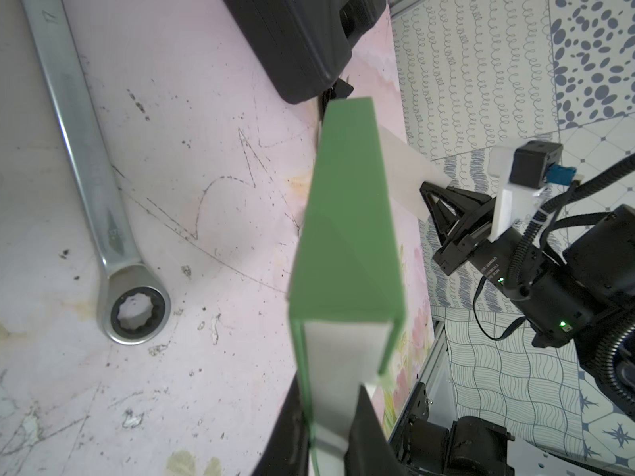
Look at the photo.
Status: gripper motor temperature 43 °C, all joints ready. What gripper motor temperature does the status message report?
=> 43 °C
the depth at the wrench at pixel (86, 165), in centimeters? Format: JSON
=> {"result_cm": 14.8}
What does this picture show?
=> A wrist-camera view of a gripper holding a green and white object above a worn, scratched table, with another robot arm nearby.
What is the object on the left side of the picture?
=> It is a metal ratcheting wrench.
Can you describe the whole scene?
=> A green and white block-like object is held up close to the camera over a scratched, pale tabletop with a metal tool and a black item on it. To the right, a black robot arm with cables reaches in above a patterned floor covering.
